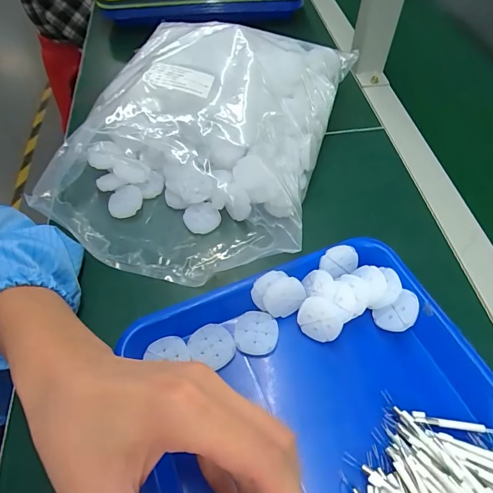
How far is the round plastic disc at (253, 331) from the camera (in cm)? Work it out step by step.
Edges: (233, 333), (278, 333)
Real size ≈ 3.7 cm
Apparent size = 278 - 233 = 45 px
Focal length ≈ 370 px
Depth = focal length × real size / apparent size = 370 × 3.7 / 45 = 30.4 cm
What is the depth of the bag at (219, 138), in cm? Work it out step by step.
Edges: (225, 22), (150, 278)
Real size ≈ 29.0 cm
Apparent size = √((225 - 150)² + (278 - 22)²) = 267 px
Depth = focal length × real size / apparent size = 370 × 29.0 / 267 = 40.2 cm
